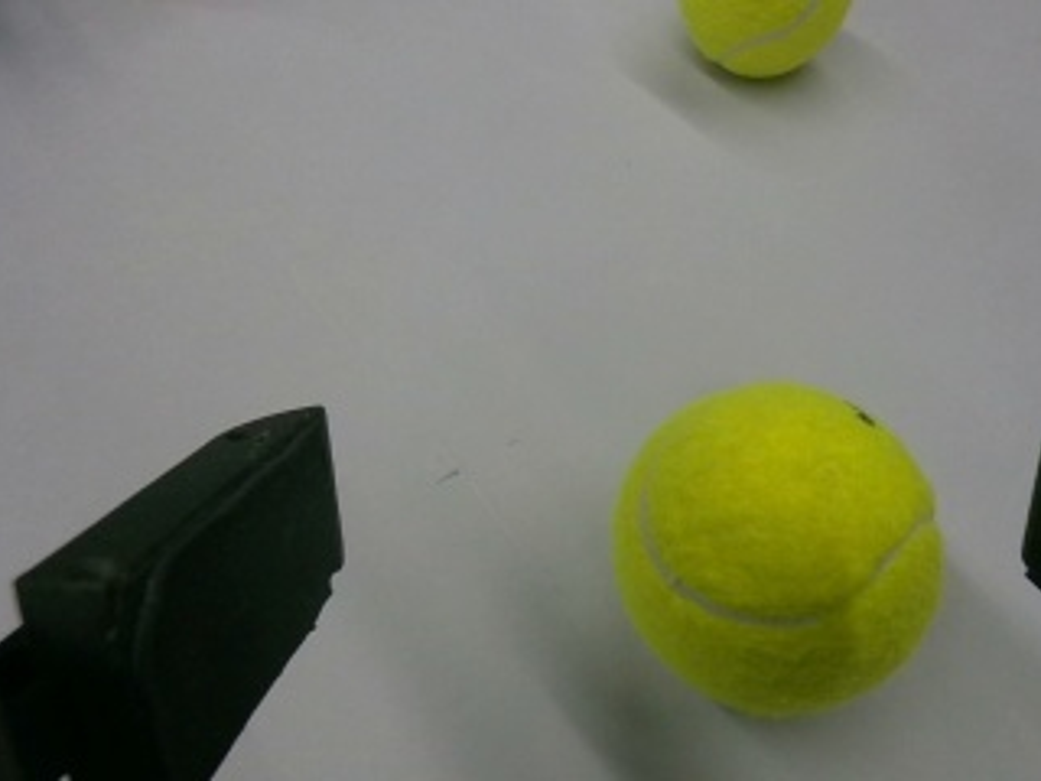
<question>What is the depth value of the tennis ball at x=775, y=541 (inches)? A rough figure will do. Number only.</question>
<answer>5</answer>
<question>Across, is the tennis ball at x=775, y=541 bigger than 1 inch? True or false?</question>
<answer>true</answer>
